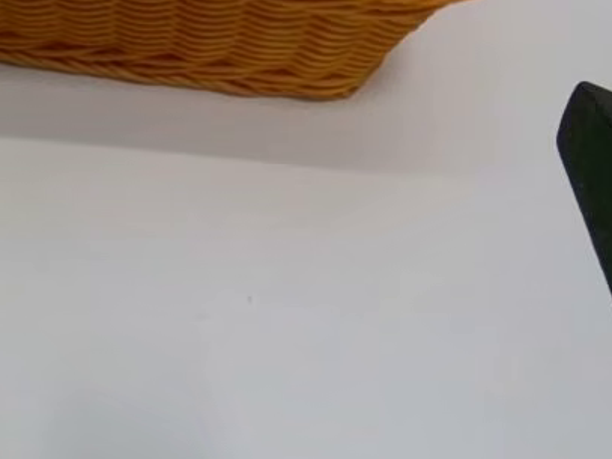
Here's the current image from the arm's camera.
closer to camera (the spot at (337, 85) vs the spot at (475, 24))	spot at (337, 85)
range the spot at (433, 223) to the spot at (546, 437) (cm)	9.4
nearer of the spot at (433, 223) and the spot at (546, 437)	spot at (546, 437)
